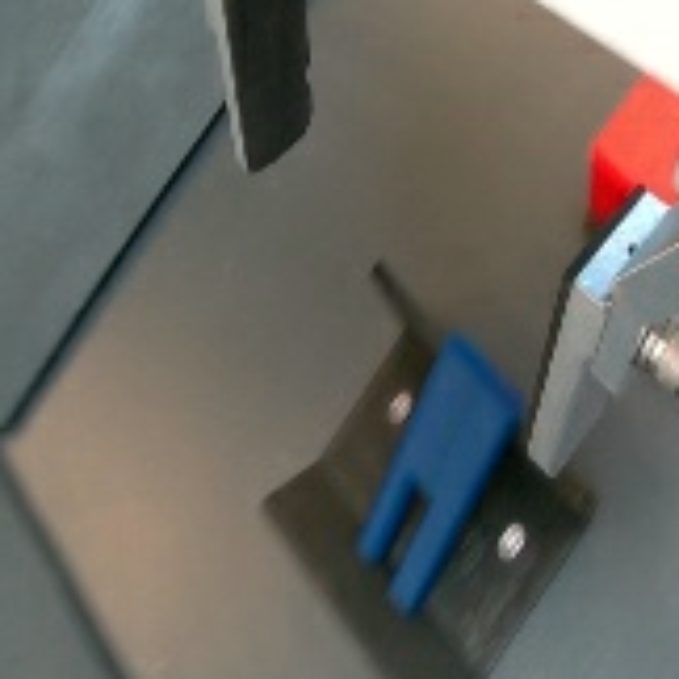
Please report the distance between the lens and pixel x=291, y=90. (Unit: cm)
16.3 centimetres

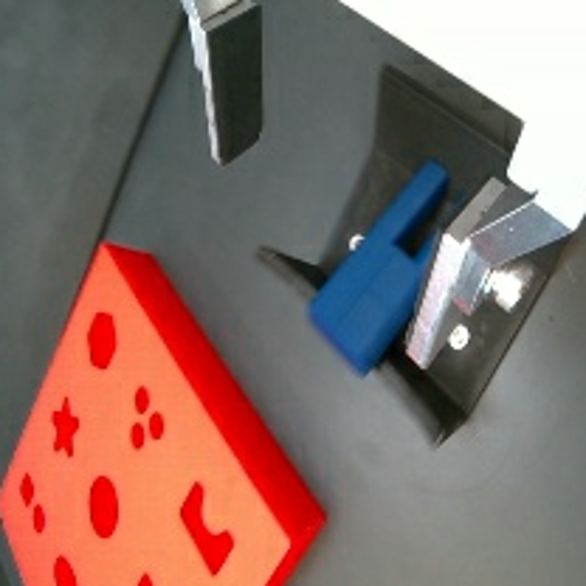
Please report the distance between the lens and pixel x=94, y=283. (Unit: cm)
35.3 centimetres

